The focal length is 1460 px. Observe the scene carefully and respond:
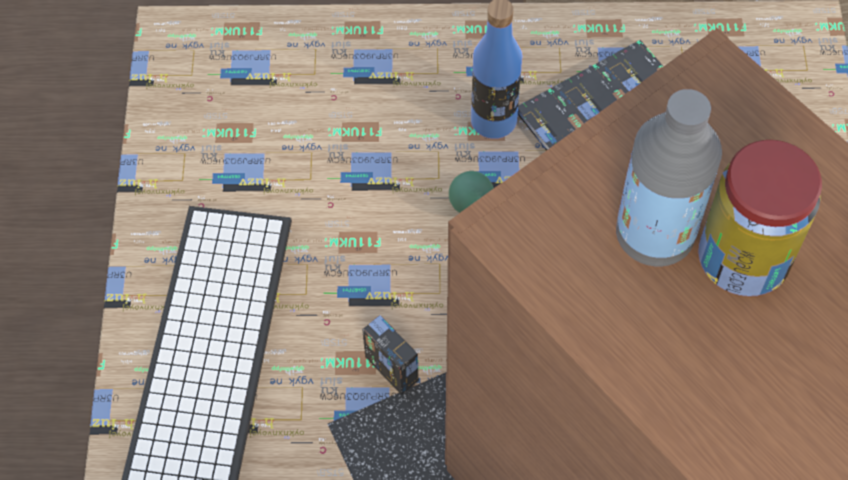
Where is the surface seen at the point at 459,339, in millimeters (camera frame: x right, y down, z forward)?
(32, 91, 1326)

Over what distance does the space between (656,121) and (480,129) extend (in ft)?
2.734

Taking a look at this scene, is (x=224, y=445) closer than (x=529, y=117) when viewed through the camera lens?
Yes

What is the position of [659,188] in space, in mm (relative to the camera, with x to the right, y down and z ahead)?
(171, -37, 1055)

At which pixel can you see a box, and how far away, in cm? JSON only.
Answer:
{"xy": [390, 354], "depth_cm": 164.6}

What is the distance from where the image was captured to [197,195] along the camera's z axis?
1842 millimetres

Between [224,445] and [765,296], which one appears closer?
[765,296]

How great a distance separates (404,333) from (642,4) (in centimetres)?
58.8

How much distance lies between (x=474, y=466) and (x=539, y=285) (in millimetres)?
456

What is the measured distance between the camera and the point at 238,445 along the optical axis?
1.665 meters

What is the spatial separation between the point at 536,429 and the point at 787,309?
27.0cm

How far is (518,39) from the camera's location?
1955 millimetres

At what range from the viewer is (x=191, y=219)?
1.809 metres

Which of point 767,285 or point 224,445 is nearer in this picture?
point 767,285

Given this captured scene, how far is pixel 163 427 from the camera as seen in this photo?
167.3 cm

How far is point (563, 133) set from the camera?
6.121ft

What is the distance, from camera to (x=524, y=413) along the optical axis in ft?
4.257

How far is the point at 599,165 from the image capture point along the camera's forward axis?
1.199 meters
